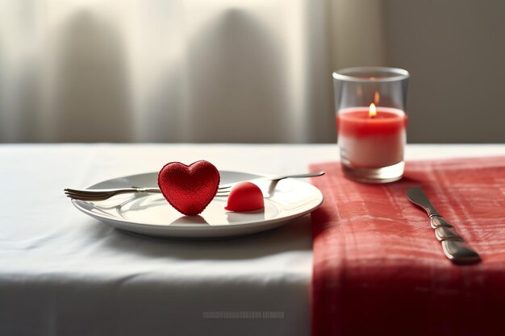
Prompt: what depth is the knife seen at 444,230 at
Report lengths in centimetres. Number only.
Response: 88.4

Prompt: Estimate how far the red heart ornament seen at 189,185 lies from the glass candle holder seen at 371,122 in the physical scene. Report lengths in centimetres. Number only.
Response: 26.2

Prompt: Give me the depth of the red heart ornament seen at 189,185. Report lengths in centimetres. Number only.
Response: 92.3

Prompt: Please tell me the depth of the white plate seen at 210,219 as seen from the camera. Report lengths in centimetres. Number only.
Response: 91.9

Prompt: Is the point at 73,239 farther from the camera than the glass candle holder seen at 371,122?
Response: no

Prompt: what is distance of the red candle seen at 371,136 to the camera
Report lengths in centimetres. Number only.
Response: 109.3

